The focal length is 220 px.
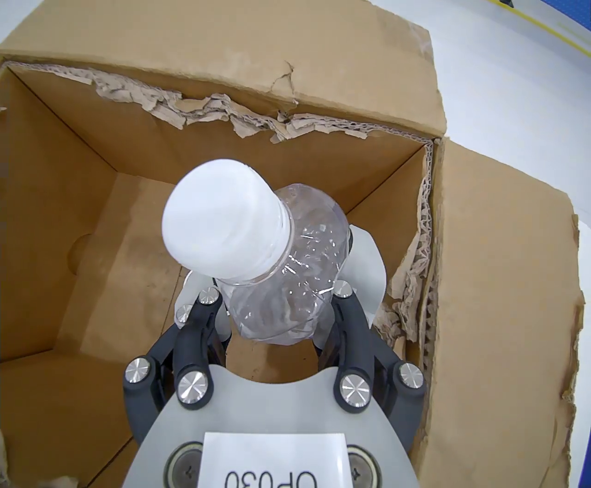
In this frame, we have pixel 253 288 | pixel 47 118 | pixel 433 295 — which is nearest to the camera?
pixel 253 288

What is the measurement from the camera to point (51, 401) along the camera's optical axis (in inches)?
6.06

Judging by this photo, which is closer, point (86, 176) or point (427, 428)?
point (427, 428)

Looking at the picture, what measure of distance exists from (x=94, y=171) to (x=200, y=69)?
19.2cm

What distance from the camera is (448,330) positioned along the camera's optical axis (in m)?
0.11

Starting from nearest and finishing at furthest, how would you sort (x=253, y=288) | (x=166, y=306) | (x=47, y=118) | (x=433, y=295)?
(x=253, y=288) < (x=433, y=295) < (x=47, y=118) < (x=166, y=306)

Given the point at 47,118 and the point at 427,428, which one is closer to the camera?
the point at 427,428

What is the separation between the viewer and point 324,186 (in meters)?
0.22

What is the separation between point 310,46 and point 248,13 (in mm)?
49

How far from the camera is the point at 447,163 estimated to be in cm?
13.0

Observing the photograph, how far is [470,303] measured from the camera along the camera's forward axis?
112mm

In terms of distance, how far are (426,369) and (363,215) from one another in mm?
140

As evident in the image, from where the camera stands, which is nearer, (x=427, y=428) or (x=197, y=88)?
(x=427, y=428)

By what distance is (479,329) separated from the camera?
10.9cm

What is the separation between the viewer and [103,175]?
0.25m

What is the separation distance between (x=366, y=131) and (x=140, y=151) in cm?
20.4

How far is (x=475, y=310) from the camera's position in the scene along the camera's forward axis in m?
0.11

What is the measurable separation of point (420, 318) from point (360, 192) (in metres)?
0.13

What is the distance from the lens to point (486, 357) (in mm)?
106

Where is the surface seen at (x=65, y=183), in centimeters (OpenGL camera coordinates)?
(-20.9, 5.1, -20.3)

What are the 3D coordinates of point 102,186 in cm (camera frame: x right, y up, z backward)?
(-21.0, 5.8, -25.0)

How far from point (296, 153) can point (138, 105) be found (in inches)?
4.52

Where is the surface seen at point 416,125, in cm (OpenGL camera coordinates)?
(8.3, 7.0, -13.3)
